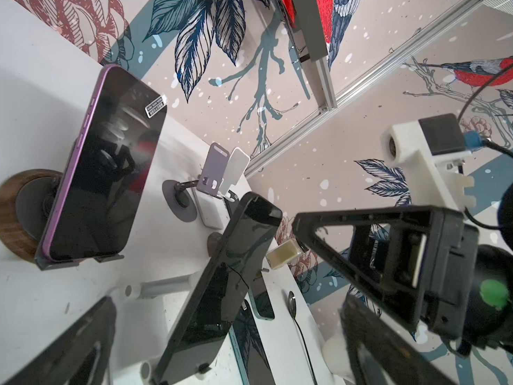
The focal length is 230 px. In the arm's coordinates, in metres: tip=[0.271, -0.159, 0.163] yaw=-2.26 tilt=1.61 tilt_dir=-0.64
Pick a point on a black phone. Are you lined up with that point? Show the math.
Black phone: pixel (220, 285)
Going straight down, the gripper lands: below the picture
Gap right in the picture ~ 0.045 m
Gap up in the picture ~ 0.064 m
Picture right, in the arm's axes = (cos(yaw), sin(yaw)) = (cos(-2.26), sin(-2.26)) = (-0.636, -0.772)
Picture up, in the arm's axes = (-sin(yaw), cos(yaw)) = (0.772, -0.636)
Move = gap right * picture right + gap up * picture up = 0.045 * (-0.636, -0.772) + 0.064 * (0.772, -0.636) = (0.021, -0.075) m
Goal = tip + move = (0.271, -0.159) + (0.021, -0.075) = (0.292, -0.234) m
Distance to move = sqrt(0.021**2 + (-0.075)**2) = 0.078 m
Lined up (within 0.02 m)? 0.078 >= 0.02, so no
